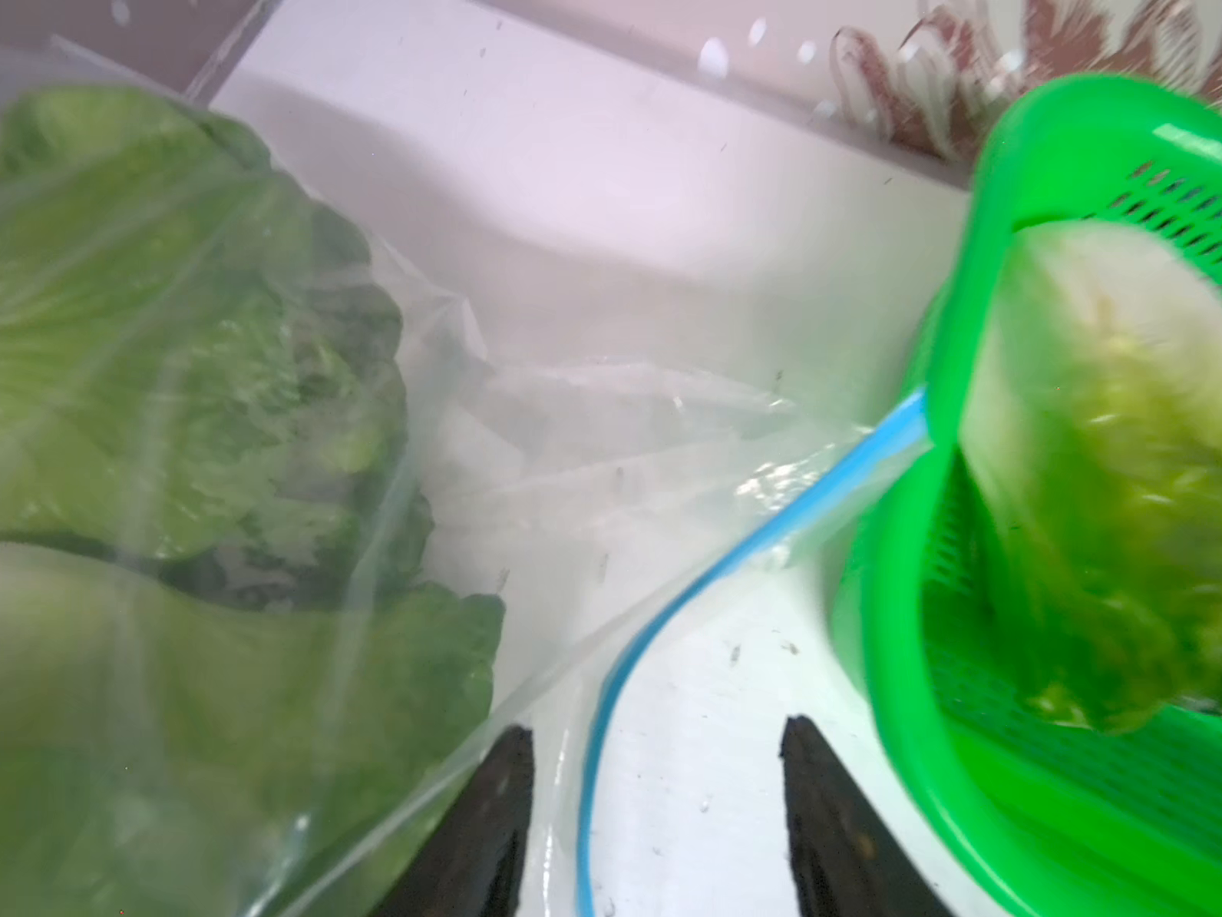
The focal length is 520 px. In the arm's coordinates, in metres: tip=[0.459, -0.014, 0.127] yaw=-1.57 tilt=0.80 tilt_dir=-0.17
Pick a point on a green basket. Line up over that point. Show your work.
Green basket: at (1200, 817)
Where the gripper would land: (602, 684)
Offset right in the image ≈ 0.254 m
Offset up in the image ≈ -0.053 m
Image right, in the arm's axes = (cos(yaw), sin(yaw)) = (cos(-1.57), sin(-1.57)) = (0.001, -1.000)
Image up, in the arm's axes = (-sin(yaw), cos(yaw)) = (1.000, 0.001)
Move = offset right × image right + offset up × image up = 0.254 × (0.001, -1.000) + (-0.053) × (1.000, 0.001) = (-0.053, -0.254) m
Goal = tip + move = (0.459, -0.014) + (-0.053, -0.254) = (0.406, -0.268) m
Length of the move = √((-0.053)² + (-0.254)²) = 0.259 m
Lined up to begin with (within 0.02 m)? 0.259 ≥ 0.02, so no
